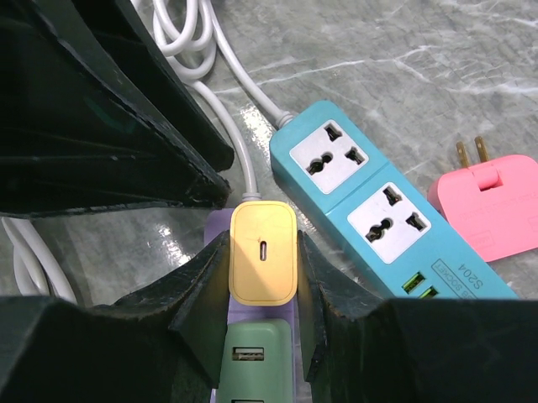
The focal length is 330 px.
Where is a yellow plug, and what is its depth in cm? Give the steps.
Pixel: (264, 224)
Endpoints: (263, 201), (263, 305)
Size in the image = 305 - 201 = 104 px
Actual size ≈ 4.2 cm
Depth = focal length * actual size / size in the image = 330 * 4.2 / 104 = 13.3 cm
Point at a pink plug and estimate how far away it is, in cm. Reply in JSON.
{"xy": [486, 199], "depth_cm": 19.3}
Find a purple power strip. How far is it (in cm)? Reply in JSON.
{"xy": [219, 220], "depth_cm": 18.4}
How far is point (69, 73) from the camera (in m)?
0.093
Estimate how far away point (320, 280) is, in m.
0.092
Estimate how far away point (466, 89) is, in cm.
22.7
